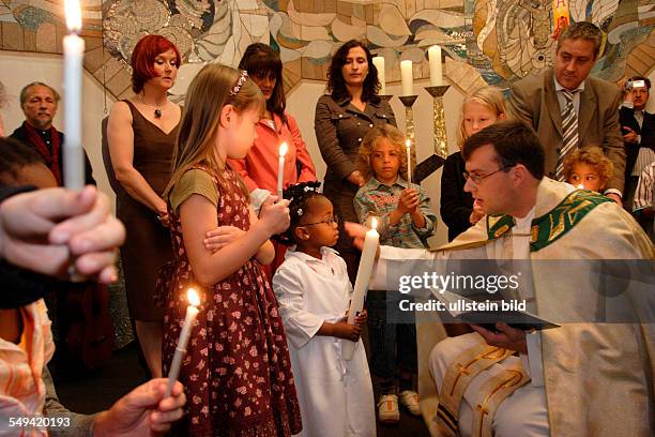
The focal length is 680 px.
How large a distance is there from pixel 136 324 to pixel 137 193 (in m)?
0.73

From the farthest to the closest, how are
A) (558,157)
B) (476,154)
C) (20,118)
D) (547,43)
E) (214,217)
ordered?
1. (547,43)
2. (20,118)
3. (558,157)
4. (476,154)
5. (214,217)

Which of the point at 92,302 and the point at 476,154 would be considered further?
the point at 92,302

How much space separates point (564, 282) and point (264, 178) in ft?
6.17

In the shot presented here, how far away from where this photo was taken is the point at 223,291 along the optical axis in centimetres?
252

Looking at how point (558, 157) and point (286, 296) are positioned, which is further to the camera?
point (558, 157)

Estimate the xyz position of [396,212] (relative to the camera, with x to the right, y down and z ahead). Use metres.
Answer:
(0.38, -0.03, 3.76)

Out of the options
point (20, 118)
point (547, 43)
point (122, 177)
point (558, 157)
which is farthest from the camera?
point (547, 43)

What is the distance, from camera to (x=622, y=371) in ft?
8.37

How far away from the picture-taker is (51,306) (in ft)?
16.9

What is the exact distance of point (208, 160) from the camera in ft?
8.45

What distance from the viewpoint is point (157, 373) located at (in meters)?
3.53

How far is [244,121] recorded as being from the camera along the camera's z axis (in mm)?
2674

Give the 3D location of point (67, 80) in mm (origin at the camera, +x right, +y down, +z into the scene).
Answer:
(-217, -115, 567)

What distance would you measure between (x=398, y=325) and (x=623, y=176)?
175 centimetres

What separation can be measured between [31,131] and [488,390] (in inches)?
139

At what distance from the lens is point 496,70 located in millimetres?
6770

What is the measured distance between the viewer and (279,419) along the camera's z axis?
2605 millimetres

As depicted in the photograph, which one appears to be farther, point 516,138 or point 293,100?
point 293,100

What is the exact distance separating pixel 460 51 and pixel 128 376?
445 cm

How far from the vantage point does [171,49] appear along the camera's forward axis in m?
3.85

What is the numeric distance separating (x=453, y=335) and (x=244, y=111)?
1.52 metres

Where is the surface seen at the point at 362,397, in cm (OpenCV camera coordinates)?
(17, 85, 323)
